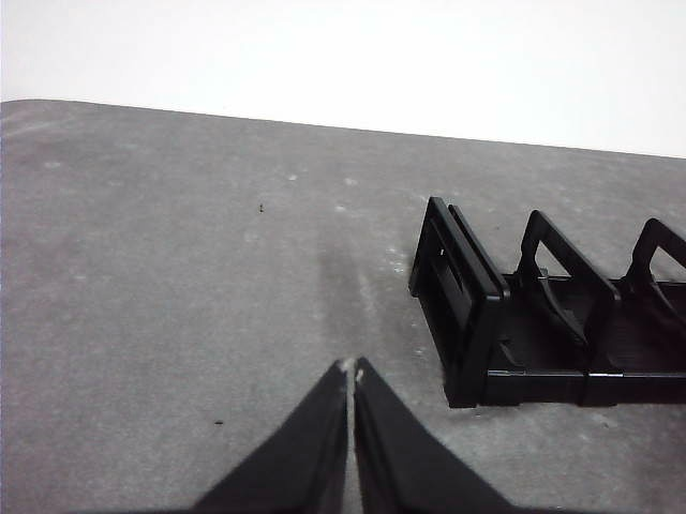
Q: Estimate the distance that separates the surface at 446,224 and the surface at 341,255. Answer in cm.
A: 12.6 cm
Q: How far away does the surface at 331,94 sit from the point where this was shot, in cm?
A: 69.1 cm
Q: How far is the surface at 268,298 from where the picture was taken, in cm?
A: 34.7 cm
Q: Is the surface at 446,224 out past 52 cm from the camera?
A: no
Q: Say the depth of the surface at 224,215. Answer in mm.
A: 444 mm
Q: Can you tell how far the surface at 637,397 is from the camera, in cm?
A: 29.8 cm
